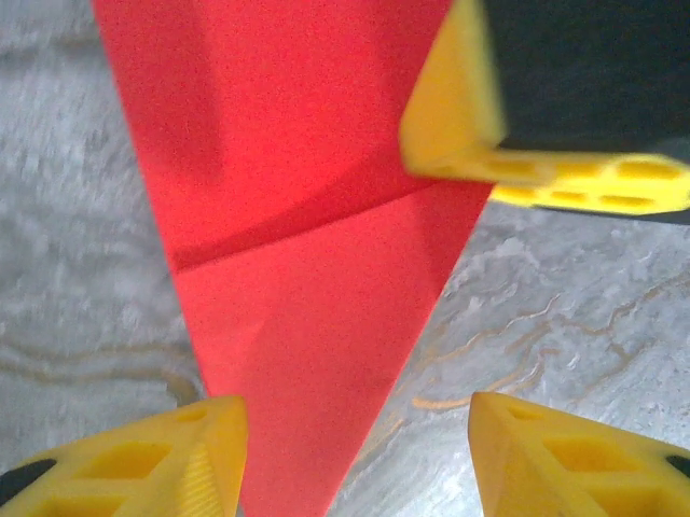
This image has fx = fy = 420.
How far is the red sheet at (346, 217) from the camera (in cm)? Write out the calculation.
True span: about 8.7 cm
Endpoints: (171, 268), (461, 184)
Span in the image = sqrt((461 - 171)^2 + (268 - 184)^2) = 302 px
Distance = focal length * true span / span in the image = 420 * 8.7 / 302 = 12.1 cm
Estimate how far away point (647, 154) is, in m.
0.066
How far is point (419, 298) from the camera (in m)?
0.114
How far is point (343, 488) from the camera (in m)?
0.133
